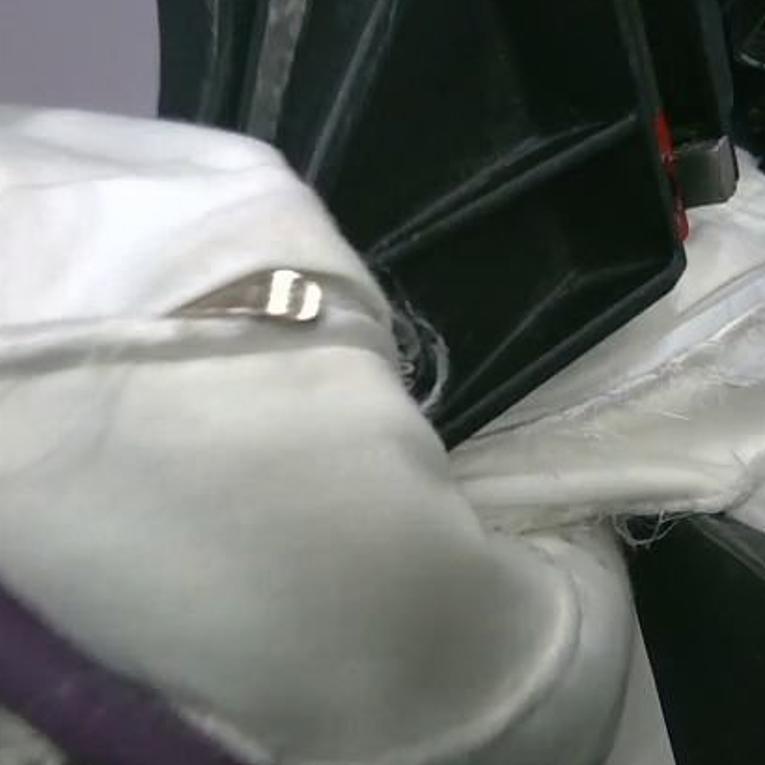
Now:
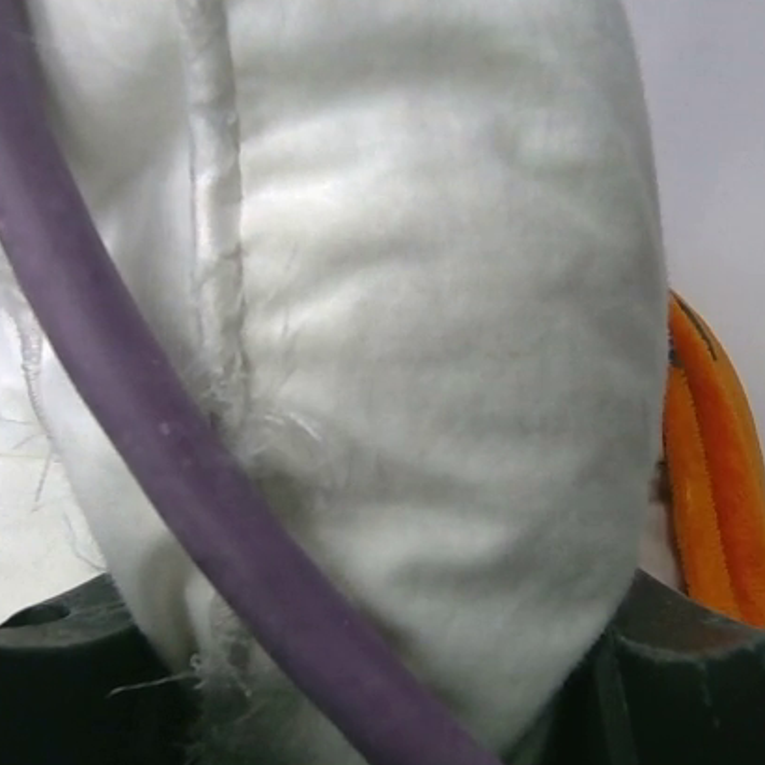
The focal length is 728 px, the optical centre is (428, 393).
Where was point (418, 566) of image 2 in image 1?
moved
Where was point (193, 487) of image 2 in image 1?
out of view
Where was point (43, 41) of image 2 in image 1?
out of view
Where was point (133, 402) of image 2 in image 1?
out of view
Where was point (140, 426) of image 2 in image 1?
out of view
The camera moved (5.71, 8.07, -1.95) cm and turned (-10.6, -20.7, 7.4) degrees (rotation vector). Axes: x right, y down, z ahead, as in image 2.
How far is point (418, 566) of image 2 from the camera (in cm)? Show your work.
Same point in image 1: it moved, so can't triangulate
Depth ≈ 7.7 cm
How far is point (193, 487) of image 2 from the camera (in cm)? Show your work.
Same point in image 1: out of view, so can't triangulate
Depth ≈ 6.8 cm
